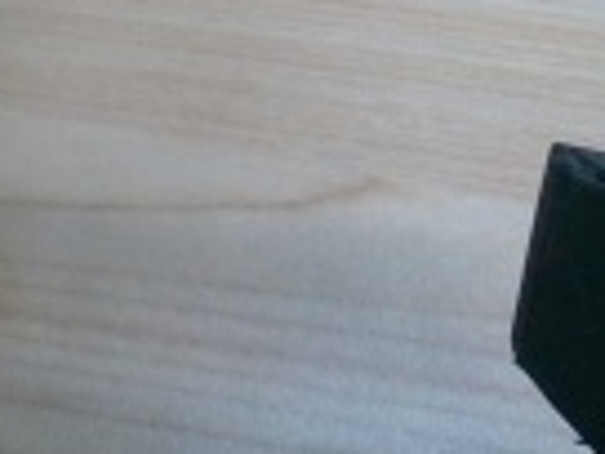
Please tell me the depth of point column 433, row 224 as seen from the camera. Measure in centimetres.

~15.1cm

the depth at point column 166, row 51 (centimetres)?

~15.9cm

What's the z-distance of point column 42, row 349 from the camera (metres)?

~0.127m

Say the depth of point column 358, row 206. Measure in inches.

~5.9in

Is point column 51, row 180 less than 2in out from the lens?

Nope

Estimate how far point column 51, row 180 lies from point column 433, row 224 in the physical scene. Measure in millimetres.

~57mm

